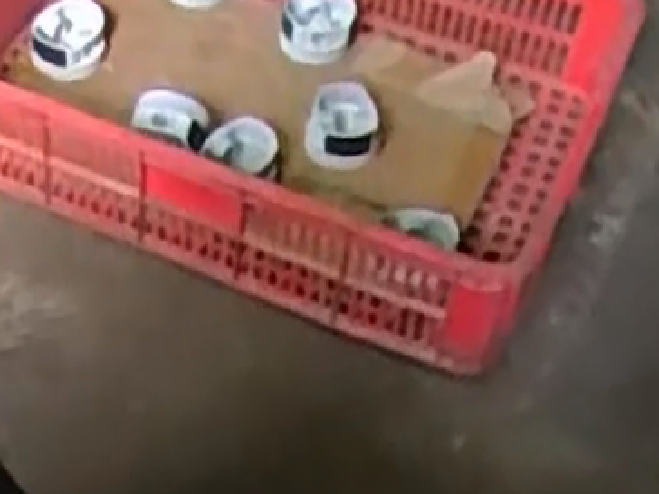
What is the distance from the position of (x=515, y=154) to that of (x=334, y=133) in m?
0.183

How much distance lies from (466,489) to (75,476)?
0.343 meters

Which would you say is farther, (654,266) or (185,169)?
(654,266)

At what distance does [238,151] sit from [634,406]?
0.442 m

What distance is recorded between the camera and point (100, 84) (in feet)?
4.675

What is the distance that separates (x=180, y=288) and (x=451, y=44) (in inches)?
17.33

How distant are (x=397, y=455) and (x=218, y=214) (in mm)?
269

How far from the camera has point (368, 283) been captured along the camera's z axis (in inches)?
49.57

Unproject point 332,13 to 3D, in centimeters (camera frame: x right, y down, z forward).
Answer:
(0.3, -25.0, 151.5)

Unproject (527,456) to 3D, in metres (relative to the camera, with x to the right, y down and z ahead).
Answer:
(0.175, 0.186, 1.271)

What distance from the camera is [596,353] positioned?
1350mm

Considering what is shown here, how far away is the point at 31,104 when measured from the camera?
126.2 centimetres

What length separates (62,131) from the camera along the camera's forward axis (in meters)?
1.277

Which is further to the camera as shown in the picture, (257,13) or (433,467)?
(257,13)

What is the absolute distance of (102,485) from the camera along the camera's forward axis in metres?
1.241

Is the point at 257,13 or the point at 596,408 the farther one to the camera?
the point at 257,13

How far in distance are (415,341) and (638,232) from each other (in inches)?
11.46

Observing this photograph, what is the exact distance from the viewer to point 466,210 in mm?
1384

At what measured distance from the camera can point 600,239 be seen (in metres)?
1.415

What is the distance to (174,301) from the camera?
1.294m

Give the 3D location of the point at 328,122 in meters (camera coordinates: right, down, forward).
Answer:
(-0.001, -0.124, 1.403)
